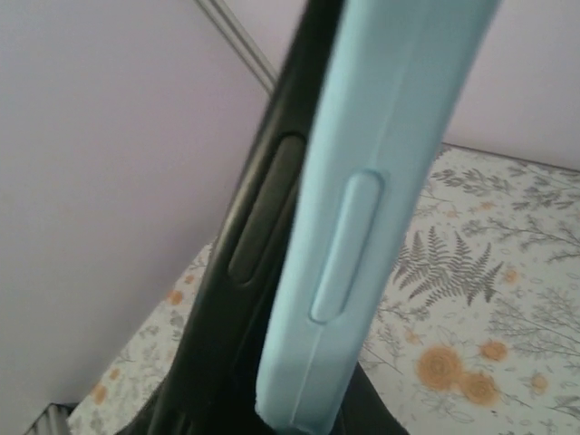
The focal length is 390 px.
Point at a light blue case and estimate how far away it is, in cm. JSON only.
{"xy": [406, 40], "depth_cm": 3.9}
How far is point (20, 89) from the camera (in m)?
0.532
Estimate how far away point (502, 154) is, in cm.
49.9
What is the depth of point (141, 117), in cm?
64.0
